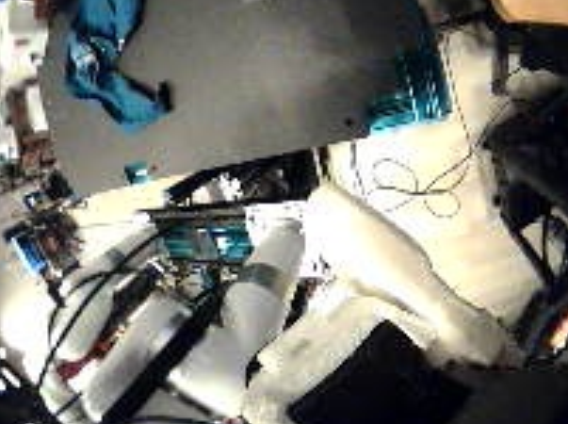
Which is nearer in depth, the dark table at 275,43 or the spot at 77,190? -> the dark table at 275,43
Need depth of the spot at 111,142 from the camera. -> 15.2 inches
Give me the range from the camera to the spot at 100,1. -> 7.7 inches
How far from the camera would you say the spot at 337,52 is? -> 7.9 inches
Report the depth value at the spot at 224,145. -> 12.0 inches
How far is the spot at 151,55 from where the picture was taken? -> 10.0 inches
